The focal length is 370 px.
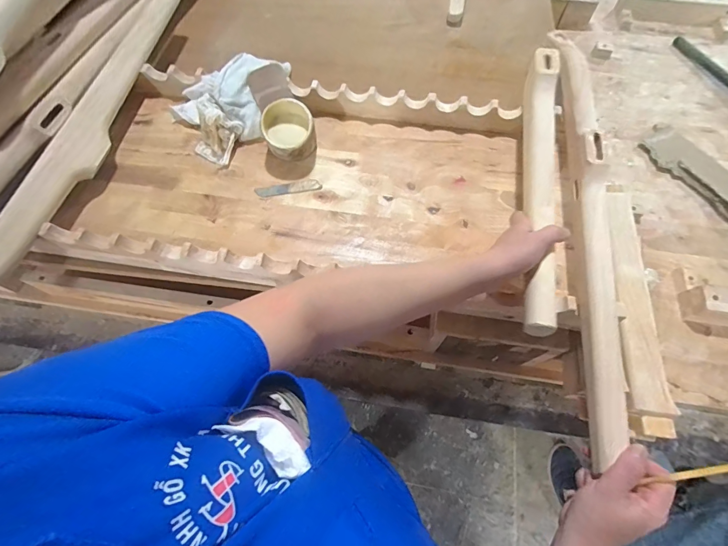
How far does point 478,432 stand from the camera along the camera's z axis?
130.8cm

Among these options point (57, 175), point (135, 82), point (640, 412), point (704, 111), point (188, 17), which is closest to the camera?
point (640, 412)

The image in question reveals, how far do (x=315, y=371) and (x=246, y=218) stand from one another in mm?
294

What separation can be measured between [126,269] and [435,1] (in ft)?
2.642

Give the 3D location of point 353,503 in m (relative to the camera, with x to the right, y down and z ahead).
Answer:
(-0.007, 0.156, 0.250)

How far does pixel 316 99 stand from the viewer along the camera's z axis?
0.632 meters

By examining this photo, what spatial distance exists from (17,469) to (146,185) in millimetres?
559

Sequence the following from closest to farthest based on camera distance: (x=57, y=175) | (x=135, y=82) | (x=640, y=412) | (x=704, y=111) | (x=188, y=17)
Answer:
(x=640, y=412)
(x=57, y=175)
(x=135, y=82)
(x=188, y=17)
(x=704, y=111)

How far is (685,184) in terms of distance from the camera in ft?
2.551

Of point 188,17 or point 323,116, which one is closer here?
point 323,116

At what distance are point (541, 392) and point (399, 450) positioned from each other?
0.803 meters

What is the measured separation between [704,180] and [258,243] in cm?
90.8

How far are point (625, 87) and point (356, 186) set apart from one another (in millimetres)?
777

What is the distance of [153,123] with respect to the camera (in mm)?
659

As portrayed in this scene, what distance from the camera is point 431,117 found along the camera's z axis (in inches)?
24.58

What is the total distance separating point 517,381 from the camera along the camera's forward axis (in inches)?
25.51

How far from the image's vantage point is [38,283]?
662 millimetres

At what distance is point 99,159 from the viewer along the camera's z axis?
587 mm

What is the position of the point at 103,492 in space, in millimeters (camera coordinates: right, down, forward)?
(-112, 94, 160)

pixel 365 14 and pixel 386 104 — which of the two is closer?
pixel 386 104

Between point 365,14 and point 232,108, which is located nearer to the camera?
point 232,108

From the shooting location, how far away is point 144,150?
0.645 meters

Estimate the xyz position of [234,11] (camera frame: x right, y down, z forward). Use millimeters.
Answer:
(-273, -549, 781)
